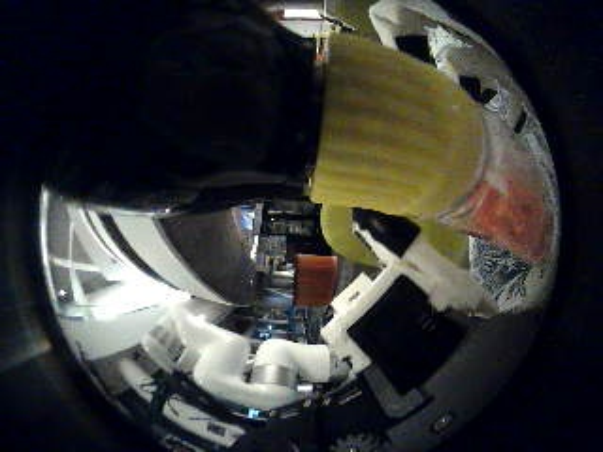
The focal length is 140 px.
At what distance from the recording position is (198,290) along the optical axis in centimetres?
231.6

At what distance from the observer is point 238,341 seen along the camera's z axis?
239mm

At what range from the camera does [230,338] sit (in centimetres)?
23.8

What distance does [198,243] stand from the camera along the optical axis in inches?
77.45

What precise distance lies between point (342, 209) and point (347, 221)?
61 millimetres

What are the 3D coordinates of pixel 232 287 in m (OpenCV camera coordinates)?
(-1.641, 1.556, 3.065)

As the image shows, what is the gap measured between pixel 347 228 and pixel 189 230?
2.149 meters

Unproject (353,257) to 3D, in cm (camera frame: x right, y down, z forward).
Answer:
(27.7, 18.0, 71.6)

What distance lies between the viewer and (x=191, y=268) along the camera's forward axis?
1.783 m

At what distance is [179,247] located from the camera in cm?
157.0

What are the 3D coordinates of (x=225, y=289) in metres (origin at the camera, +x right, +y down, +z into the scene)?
(-1.656, 1.454, 2.729)

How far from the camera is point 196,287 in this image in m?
2.165

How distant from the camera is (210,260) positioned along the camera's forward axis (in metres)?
2.264

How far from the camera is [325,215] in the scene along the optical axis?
0.717 metres

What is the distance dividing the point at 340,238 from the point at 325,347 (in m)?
0.510
